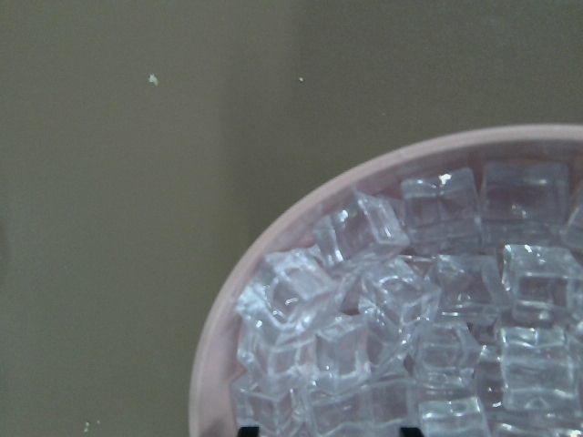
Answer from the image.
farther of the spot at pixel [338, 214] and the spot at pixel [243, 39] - The spot at pixel [243, 39]
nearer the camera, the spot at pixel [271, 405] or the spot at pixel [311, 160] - The spot at pixel [271, 405]
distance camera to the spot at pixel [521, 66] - 18.4 centimeters
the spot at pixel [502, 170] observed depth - 13.8 centimeters
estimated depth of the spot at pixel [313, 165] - 21.8 centimeters
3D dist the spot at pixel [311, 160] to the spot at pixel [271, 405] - 11.8 centimeters
